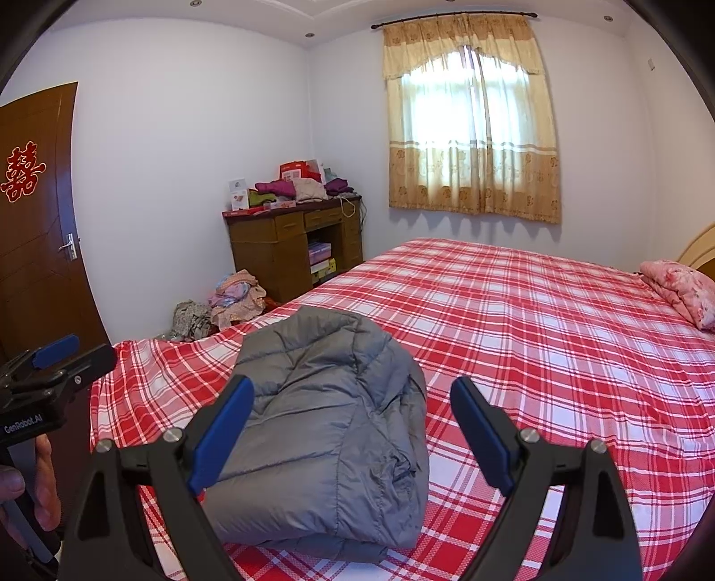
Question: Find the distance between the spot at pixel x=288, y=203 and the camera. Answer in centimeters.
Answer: Maybe 186.6 cm.

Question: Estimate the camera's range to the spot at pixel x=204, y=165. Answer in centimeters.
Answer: Its depth is about 173.5 cm.

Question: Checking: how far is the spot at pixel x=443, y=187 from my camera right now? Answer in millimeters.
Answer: The depth is 2065 mm.

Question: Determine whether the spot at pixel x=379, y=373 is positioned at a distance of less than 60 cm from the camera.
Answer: yes

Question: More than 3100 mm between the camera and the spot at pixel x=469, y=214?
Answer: no

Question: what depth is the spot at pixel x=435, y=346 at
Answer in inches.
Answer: Maybe 21.7 in.

